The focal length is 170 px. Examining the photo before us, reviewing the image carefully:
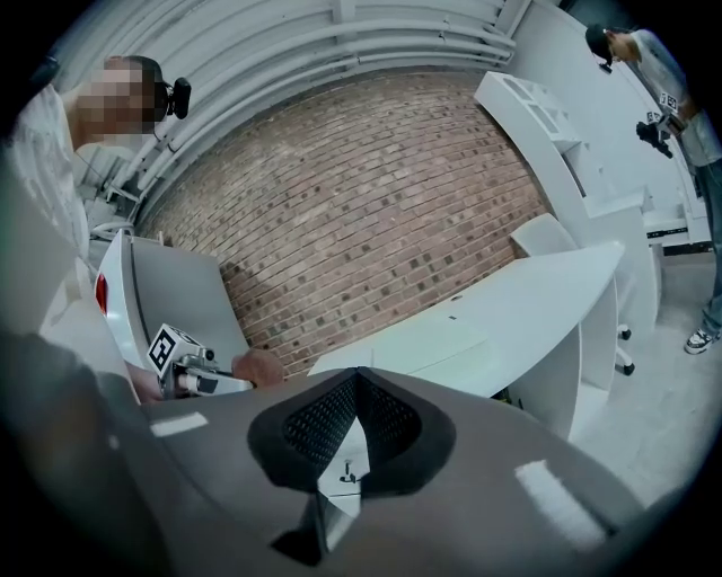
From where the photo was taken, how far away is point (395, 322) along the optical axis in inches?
32.87

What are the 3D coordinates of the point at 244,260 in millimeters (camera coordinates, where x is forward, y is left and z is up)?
(885, 673, 145)

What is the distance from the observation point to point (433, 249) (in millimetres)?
824

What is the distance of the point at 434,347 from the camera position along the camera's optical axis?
1.088 ft

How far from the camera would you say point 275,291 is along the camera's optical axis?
0.871m

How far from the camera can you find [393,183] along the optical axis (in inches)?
32.82

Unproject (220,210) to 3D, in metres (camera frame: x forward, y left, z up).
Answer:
(0.894, 0.921, 0.503)

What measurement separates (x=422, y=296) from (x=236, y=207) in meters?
1.226

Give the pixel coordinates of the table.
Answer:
[530, 296]

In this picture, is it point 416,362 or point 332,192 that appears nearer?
point 416,362

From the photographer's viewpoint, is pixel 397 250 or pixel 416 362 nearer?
pixel 416 362

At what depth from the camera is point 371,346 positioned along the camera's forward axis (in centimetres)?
68.0

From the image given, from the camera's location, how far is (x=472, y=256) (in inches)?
31.97

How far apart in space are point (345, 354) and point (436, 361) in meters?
0.511

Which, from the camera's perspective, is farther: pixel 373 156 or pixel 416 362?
pixel 373 156

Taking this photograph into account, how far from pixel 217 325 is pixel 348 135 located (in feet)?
4.199

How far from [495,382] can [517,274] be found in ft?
1.942

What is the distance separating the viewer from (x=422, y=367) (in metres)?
0.283
